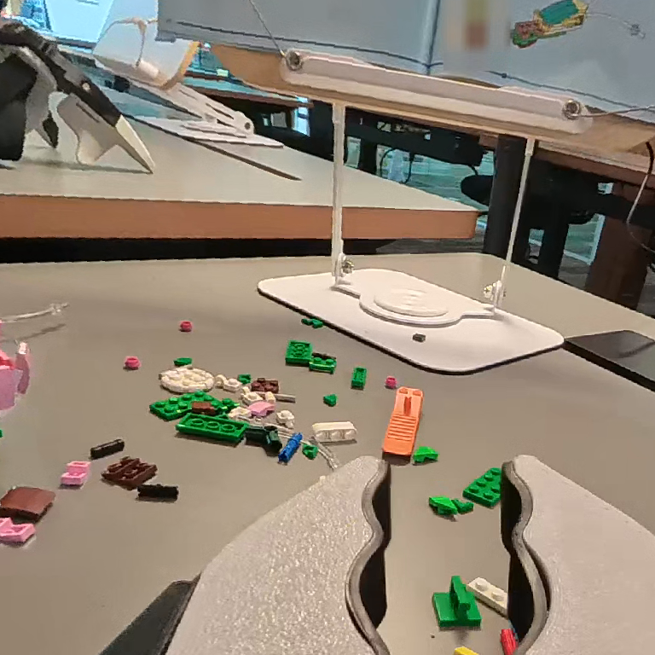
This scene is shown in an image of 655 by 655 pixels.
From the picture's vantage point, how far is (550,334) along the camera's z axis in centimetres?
56.6

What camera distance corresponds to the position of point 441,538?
0.285 m

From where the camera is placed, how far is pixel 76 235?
64.3 cm

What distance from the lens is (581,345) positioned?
555 millimetres

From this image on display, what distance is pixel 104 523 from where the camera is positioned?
0.286 metres

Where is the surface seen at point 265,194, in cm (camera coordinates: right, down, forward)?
(-5.0, -11.8, 76.6)

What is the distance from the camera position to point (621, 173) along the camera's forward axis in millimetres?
1924

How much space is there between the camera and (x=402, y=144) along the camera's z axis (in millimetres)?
2804

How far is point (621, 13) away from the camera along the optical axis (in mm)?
497

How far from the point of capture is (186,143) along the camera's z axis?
3.637 ft
